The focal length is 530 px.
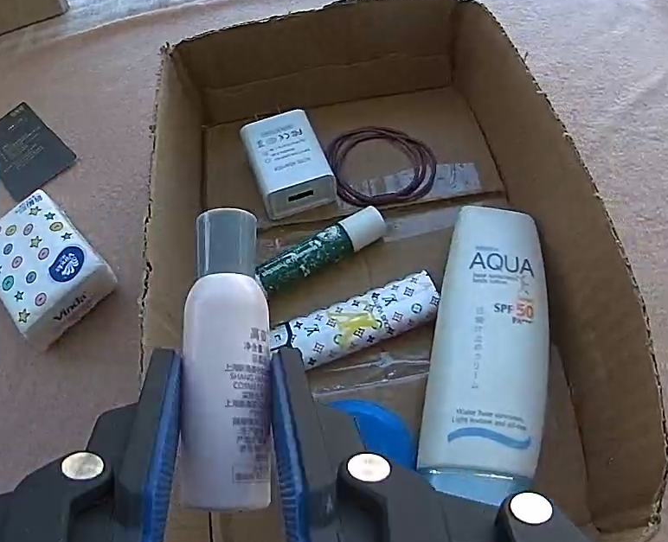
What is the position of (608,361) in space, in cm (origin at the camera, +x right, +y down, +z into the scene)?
(10.7, 3.6, 18.4)

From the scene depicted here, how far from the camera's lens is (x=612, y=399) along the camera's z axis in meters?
0.18

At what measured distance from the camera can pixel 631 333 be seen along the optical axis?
170 mm

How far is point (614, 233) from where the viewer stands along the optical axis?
179 millimetres

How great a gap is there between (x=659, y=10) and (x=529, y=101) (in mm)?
243

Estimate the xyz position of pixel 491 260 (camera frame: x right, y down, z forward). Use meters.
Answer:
(0.065, -0.003, 0.213)

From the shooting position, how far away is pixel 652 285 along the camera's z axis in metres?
0.24

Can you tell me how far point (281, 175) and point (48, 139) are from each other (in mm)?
186

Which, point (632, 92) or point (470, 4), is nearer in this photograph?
point (470, 4)

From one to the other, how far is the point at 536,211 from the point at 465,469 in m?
0.12

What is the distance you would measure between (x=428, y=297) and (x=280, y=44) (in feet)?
0.49

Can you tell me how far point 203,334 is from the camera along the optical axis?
114 mm

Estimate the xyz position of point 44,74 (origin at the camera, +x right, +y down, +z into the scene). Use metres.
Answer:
(-0.223, -0.155, 0.354)

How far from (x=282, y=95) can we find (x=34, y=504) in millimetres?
263

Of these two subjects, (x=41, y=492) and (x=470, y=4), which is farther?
(x=470, y=4)

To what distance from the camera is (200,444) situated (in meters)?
0.11

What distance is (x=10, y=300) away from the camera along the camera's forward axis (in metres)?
0.23

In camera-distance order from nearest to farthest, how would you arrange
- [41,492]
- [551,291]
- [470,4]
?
[41,492] < [551,291] < [470,4]

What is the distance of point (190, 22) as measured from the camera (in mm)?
359

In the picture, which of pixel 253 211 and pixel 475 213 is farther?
pixel 253 211

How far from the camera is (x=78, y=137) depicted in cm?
31.5

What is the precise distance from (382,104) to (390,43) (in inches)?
1.42

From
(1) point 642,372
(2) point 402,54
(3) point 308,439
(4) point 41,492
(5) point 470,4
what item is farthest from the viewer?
(2) point 402,54
